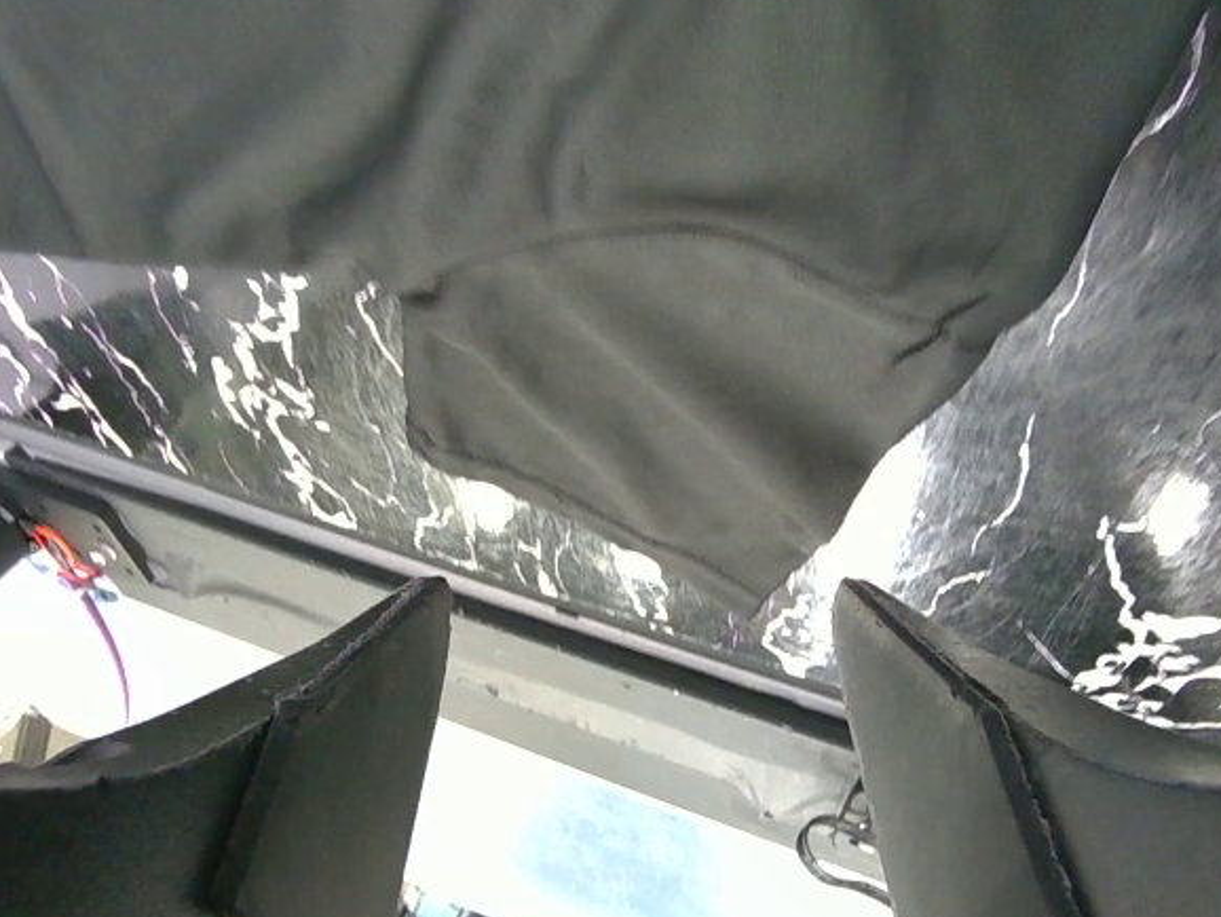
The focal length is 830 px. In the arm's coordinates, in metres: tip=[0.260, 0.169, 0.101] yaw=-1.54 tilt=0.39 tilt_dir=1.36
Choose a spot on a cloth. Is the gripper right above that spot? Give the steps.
Cloth: pixel (660, 286)
Going straight down, the gripper lands at: (776, 317)
Gap right in the image ≈ -0.032 m
Gap up in the image ≈ 0.002 m
Image right, in the arm's axes = (cos(yaw), sin(yaw)) = (cos(-1.54), sin(-1.54)) = (0.031, -1.000)
Image up, in the arm's axes = (-sin(yaw), cos(yaw)) = (1.000, 0.031)
Move = gap right × image right + gap up × image up = -0.032 × (0.031, -1.000) + 0.002 × (1.000, 0.031) = (0.001, 0.032) m
Target = tip + move = (0.260, 0.169) + (0.001, 0.032) = (0.261, 0.201) m
Length of the move = √(0.001² + 0.032²) = 0.032 m
Lined up (within 0.02 m)? 0.032 ≥ 0.02, so no
